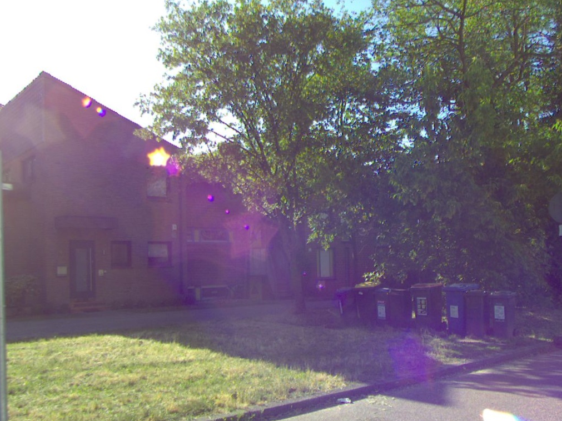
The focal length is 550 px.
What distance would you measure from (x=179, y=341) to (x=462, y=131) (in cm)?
649

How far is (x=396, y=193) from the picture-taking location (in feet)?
32.8

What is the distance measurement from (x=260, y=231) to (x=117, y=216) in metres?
9.44

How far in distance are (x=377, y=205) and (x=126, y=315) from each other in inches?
387

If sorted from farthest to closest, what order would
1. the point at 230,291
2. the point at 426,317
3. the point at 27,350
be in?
the point at 230,291
the point at 426,317
the point at 27,350

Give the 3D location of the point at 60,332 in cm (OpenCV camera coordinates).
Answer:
(-545, 290, 1350)

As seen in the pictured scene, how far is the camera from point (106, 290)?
2162cm

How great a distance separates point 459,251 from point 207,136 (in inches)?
288

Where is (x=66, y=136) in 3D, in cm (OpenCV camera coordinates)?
(-813, -269, 2123)

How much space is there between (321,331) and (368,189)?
10.6 ft

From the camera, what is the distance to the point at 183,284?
938 inches

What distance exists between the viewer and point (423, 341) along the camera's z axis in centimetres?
1004

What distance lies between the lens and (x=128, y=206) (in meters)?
22.6

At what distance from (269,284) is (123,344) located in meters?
19.8

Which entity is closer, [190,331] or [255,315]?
[190,331]

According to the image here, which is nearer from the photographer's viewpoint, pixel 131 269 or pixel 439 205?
pixel 439 205

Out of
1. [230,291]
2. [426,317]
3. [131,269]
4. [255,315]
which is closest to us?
[426,317]

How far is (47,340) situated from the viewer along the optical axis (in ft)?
38.3

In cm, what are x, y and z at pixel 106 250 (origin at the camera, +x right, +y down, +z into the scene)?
(-691, 155, 2182)

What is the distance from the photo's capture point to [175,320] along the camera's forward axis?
53.3 feet

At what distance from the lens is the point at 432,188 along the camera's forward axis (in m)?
10.9

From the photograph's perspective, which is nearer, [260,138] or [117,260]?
[260,138]

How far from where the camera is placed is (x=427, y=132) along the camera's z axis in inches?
391
